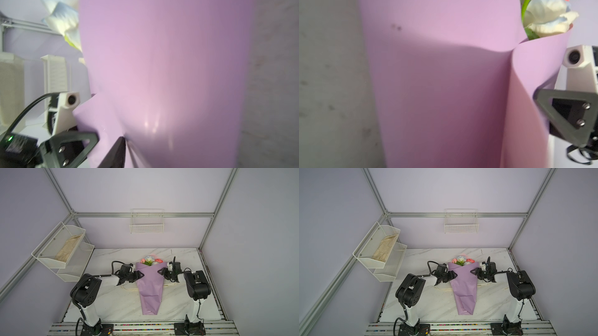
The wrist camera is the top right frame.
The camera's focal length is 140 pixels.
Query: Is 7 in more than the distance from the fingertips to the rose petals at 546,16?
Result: Yes
